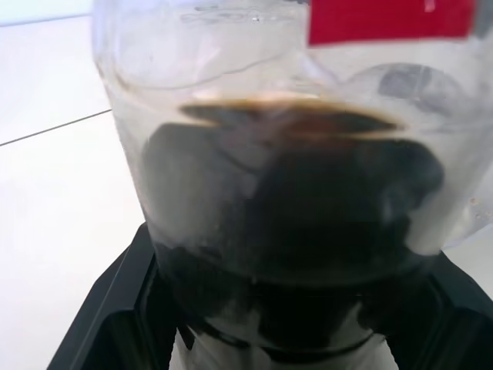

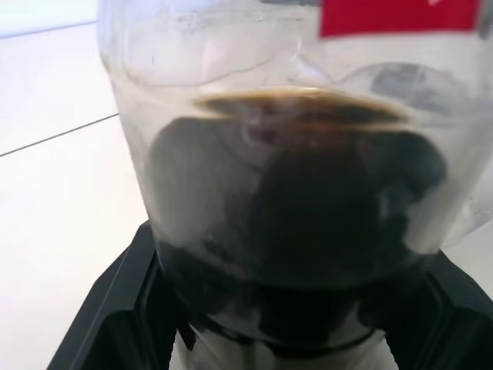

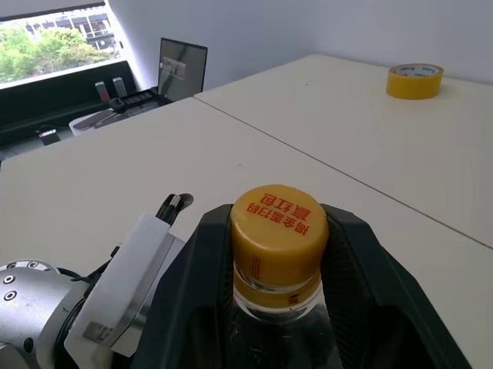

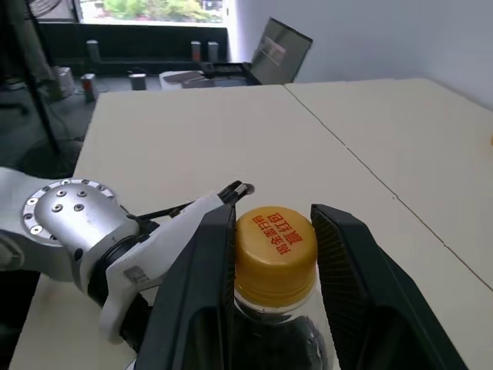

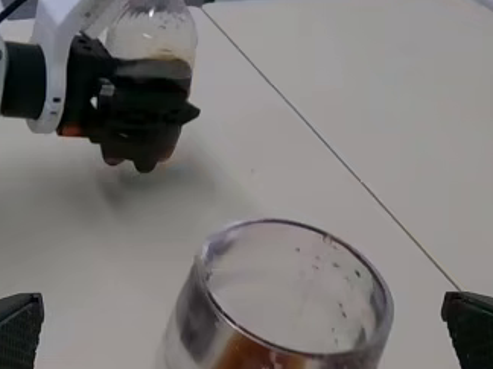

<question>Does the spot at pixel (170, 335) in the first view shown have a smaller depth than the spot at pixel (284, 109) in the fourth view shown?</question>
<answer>yep</answer>
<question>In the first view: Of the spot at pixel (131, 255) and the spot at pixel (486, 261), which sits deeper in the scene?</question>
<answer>the spot at pixel (486, 261)</answer>
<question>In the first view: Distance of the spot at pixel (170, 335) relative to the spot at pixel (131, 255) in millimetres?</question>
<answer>22mm</answer>
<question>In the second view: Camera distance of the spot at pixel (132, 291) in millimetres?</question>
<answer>62mm</answer>
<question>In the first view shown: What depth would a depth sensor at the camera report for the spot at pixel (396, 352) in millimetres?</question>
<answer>80mm</answer>
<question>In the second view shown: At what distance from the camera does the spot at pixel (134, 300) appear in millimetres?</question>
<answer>60mm</answer>
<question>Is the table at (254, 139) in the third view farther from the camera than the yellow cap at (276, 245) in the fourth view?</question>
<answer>yep</answer>
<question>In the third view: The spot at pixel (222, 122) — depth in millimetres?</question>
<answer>532mm</answer>
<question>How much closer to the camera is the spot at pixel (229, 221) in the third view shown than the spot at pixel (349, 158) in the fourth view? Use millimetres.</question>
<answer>360mm</answer>
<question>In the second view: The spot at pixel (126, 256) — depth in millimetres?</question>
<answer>74mm</answer>
